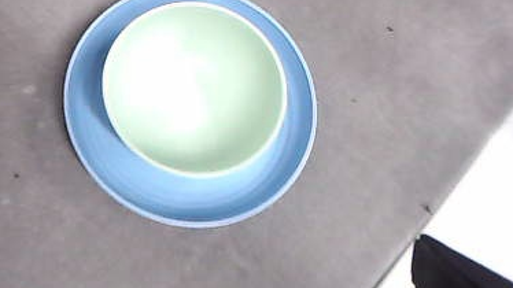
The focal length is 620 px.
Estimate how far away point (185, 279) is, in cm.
46.6
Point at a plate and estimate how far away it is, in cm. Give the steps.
Location: (89, 136)
Edge pixels: (63, 106), (316, 106)
Size in pixels = 316 − 63 = 253 px
Actual size ≈ 20.0 cm
Distance from the camera = focal length × actual size / size in pixels = 620 × 20.0 / 253 = 49.0 cm
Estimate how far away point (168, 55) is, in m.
0.51
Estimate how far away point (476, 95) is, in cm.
55.5
